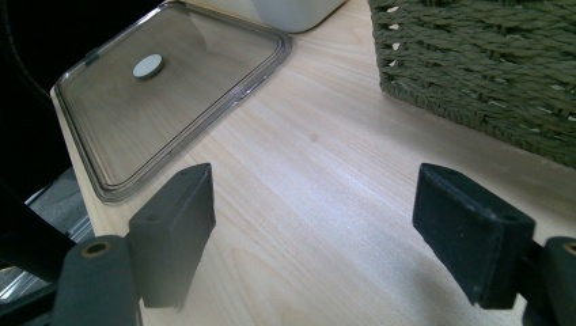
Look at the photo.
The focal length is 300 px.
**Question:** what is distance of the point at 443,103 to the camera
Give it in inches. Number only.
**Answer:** 6.0

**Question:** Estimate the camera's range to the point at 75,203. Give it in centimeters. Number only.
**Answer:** 136.5

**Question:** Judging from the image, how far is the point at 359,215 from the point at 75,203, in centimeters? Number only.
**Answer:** 159.9

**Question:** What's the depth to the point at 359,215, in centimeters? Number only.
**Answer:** 14.6

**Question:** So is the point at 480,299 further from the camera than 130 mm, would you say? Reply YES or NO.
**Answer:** NO

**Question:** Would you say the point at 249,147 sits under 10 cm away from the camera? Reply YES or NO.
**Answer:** NO

